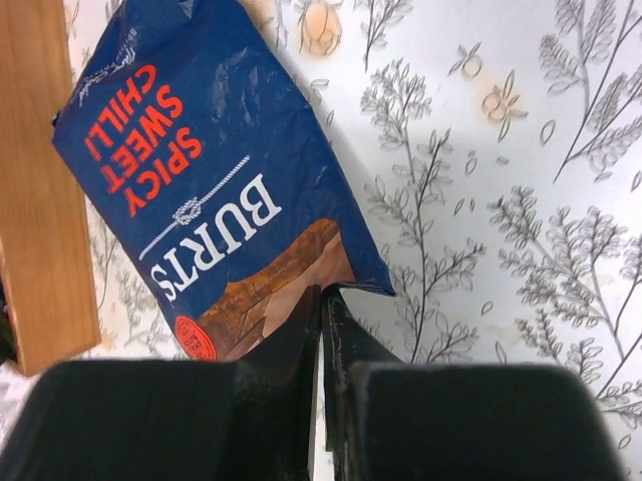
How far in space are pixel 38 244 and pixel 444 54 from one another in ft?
0.795

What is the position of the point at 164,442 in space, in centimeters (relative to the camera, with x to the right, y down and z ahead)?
(-1.2, 1.5, 3.0)

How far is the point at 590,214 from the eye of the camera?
0.116 m

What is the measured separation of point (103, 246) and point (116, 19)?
5.51 inches

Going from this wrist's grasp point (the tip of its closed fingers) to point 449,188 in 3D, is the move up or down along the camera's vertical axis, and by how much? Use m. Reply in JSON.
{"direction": "up", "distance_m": 0.038}

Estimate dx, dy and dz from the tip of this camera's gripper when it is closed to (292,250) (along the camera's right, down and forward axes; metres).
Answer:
(-0.012, -0.017, 0.004)

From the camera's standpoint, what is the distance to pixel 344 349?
3.30 inches

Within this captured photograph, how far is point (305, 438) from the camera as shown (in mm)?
59

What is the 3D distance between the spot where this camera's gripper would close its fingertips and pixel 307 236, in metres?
0.022

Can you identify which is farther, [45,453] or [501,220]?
[501,220]

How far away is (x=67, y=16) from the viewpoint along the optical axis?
0.696 ft

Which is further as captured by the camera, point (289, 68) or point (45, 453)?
point (289, 68)

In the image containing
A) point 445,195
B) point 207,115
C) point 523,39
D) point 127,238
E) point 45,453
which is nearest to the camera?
point 45,453

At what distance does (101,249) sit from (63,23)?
131 mm

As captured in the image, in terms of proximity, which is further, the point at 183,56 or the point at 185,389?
the point at 183,56

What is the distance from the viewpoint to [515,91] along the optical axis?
0.387 feet

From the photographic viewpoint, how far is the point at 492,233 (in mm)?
132

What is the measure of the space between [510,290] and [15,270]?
10.17 inches

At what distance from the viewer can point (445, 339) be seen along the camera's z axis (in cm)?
15.0

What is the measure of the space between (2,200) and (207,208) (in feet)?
0.441

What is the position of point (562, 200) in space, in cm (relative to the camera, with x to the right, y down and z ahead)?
(7.3, -1.4, 11.9)

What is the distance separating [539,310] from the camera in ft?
0.427

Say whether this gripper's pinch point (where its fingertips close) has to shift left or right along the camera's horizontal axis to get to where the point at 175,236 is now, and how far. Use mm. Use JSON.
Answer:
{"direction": "left", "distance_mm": 64}

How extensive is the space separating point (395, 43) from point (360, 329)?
9.6 centimetres

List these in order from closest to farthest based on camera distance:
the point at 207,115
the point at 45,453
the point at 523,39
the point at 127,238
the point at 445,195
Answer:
the point at 45,453
the point at 523,39
the point at 445,195
the point at 207,115
the point at 127,238

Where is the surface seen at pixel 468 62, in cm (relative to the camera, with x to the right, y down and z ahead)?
(4.5, -5.7, 12.2)

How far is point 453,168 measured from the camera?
0.435 ft
